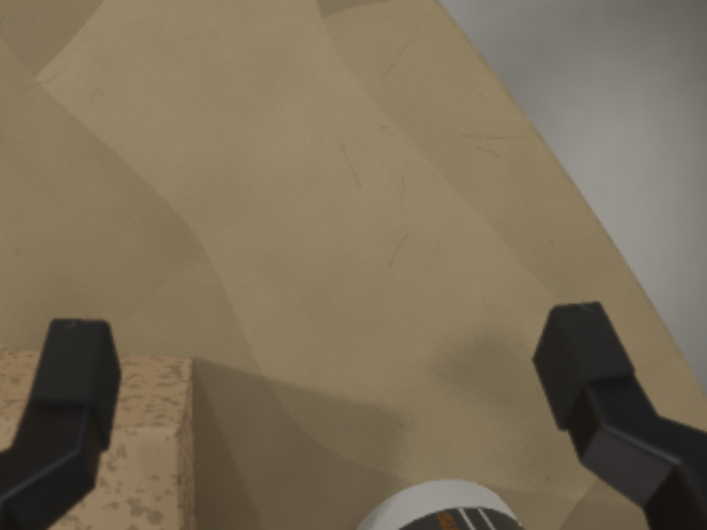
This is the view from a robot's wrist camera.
[request] i need the depth for the box @ x=129, y=507
[reply] ~0.118m
[request] Depth reading at the spot at x=22, y=90?
[reply] ~0.139m
[request] Could you estimate how far the spot at x=428, y=441 is from the camera?
[reply] ~0.173m
[request] distance the spot at x=428, y=441 and the box @ x=129, y=507
[reply] ~0.082m
[request] distance the spot at x=22, y=90 and the spot at x=231, y=263
[reply] ~0.064m
[request] Ranking the spot at x=231, y=263 and the spot at x=517, y=90 by distance from the camera, which comes out farther?
[reply] the spot at x=517, y=90
[request] The spot at x=135, y=238 and the spot at x=592, y=513: how much farther off is the second one?
[reply] ~0.039m
[request] What's the depth of the spot at x=507, y=210 in this frame?
[reply] ~0.165m
